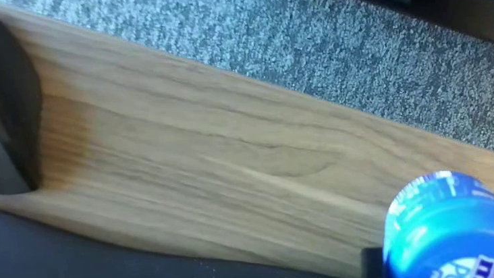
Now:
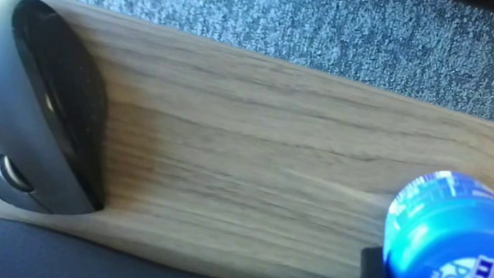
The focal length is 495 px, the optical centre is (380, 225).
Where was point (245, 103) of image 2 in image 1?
[164, 98]
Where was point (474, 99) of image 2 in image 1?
[421, 106]
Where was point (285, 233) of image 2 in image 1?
[201, 210]
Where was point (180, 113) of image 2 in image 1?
[107, 106]
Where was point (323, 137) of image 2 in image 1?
[233, 128]
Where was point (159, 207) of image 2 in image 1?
[89, 188]
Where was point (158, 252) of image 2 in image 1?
[88, 227]
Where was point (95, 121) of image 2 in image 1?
[30, 111]
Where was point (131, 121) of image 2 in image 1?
[64, 113]
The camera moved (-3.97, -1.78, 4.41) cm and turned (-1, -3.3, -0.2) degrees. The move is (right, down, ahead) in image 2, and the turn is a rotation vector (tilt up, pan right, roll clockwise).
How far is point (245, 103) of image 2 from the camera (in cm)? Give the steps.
Match in image 1: (164, 98)
Lens distortion: small
Without the rotation = (164, 98) rotated by (1, 3.3, 0.2) degrees = (197, 91)
Parallax in x = 197 - 245 = -48 px
Pixels from centre = 197 - 380 = -183 px
Depth = (focal length * move right - pixels from centre * move ahead) / parallax = (495 * (-3.97) - (-183) * 4.41) / (-48) = (-1965.15 - (-807.03)) / (-48) = -1158.12 / (-48) = 24.1 cm
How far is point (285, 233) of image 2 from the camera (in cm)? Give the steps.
Match in image 1: (201, 210)
Lens distortion: small
Without the rotation = (201, 210) rotated by (1, 3.3, 0.2) degrees = (233, 201)
Parallax in x = 233 - 285 = -52 px
Pixels from centre = 233 - 380 = -147 px
Depth = (focal length * move right - pixels from centre * move ahead) / parallax = (495 * (-3.97) - (-147) * 4.41) / (-52) = (-1965.15 - (-648.27)) / (-52) = -1316.88 / (-52) = 25.3 cm
